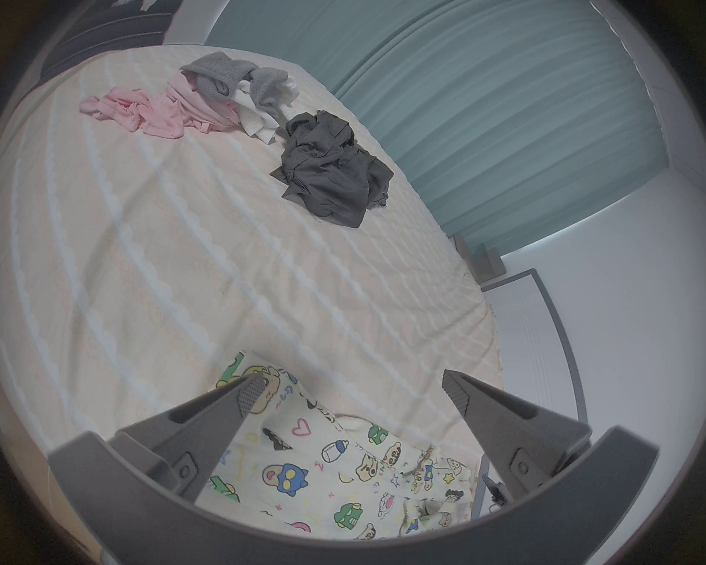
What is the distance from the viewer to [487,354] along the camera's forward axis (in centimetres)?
57.0

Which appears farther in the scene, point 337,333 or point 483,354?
point 483,354

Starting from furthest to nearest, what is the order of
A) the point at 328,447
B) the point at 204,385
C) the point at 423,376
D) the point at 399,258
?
the point at 399,258 > the point at 423,376 > the point at 328,447 > the point at 204,385

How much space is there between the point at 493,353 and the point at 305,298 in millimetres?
728

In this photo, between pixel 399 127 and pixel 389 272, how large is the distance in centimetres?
118.8

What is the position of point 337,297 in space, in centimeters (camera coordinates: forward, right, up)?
(30.9, -2.5, -2.3)

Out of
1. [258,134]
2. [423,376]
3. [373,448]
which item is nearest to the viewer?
[373,448]

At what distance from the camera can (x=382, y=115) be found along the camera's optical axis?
3.310ft

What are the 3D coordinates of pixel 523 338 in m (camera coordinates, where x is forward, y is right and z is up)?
(0.791, 0.928, -0.306)

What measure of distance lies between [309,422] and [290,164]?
387 millimetres

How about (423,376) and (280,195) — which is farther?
(423,376)

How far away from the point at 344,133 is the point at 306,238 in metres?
0.253

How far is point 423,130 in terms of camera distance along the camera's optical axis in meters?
0.996

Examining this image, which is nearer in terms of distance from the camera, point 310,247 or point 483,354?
point 310,247

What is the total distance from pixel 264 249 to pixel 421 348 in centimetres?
39.3

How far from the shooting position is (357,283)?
14.05 inches

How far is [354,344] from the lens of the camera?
0.297 m

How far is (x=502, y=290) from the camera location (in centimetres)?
111.0

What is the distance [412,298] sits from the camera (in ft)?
1.603

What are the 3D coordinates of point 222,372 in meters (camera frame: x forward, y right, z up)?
(0.160, -0.133, -0.092)

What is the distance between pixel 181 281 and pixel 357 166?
14.72 inches

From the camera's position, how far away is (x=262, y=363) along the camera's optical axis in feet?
0.532

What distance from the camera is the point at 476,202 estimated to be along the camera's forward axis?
3.875ft
